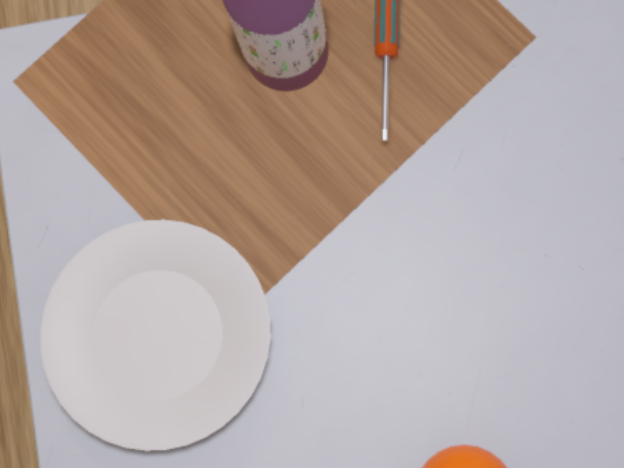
how far apart the plate seen at (154, 335) and the screwdriver seen at (386, 35)
Use centimeters.
33
How far away from the viewer does the screwdriver seen at (386, 35) sit, in centimeters?
117
Can you tell if the plate seen at (154, 335) is more than 200 cm away from the camera? (yes/no)
No
Could you tell me how far apart the surface at (149, 439) and the surface at (102, 364) really are, in centimeters?
8
Find the depth of the surface at (537, 50). Use centimeters.
118
In this picture, how far from the camera is the surface at (620, 157), in centimeters?
115
What's the straight distance from the surface at (620, 157) over to the surface at (276, 29), in centimeters?
34
If you stretched a string from the surface at (229, 357) straight to the surface at (124, 417), how long would it be, in centimeters?
10
